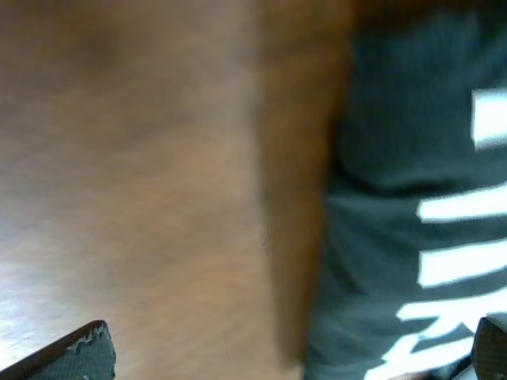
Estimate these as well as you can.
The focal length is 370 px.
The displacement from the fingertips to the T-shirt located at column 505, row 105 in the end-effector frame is 3 in to the right, 2 in up and 3 in forward.
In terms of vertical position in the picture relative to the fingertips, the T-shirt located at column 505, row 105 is further up.
